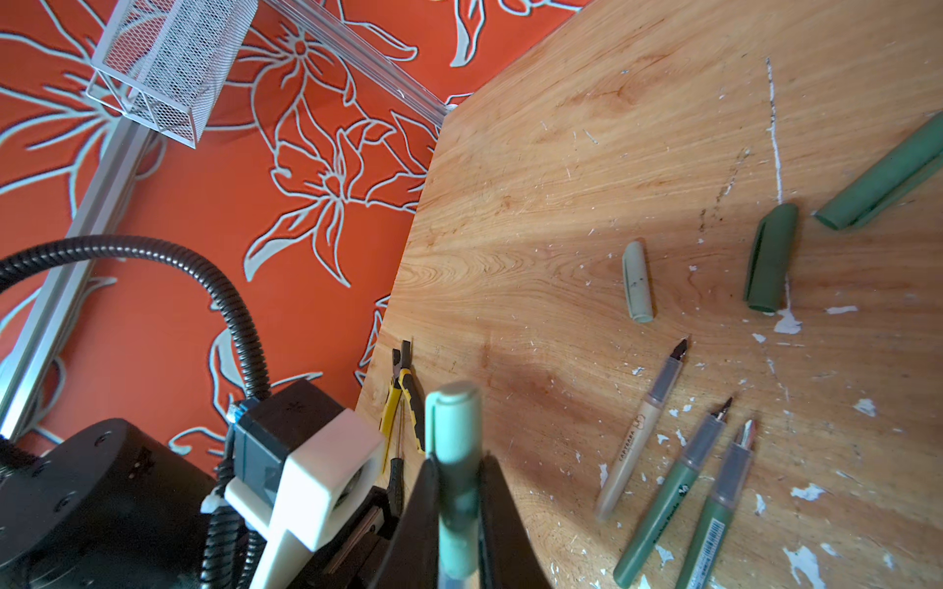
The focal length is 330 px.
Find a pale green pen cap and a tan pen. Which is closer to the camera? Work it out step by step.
Pale green pen cap: at (633, 258), depth ≈ 25.0 cm
Tan pen: at (653, 403), depth ≈ 20.9 cm
Comparison: 20.9 < 25.0
Closer: tan pen
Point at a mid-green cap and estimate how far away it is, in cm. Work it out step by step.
Location: (767, 266)
Edge pixels: (760, 310), (779, 205)
Apparent span = √((779 − 760)² + (310 − 205)²) = 107 px
Physical span ≈ 6.0 cm
Distance from the camera = focal length × physical span ÷ apparent span = 330 × 6.0 ÷ 107 = 18.5 cm
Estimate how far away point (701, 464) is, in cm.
18.3
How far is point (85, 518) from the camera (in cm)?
12.9
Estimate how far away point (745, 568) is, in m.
0.163
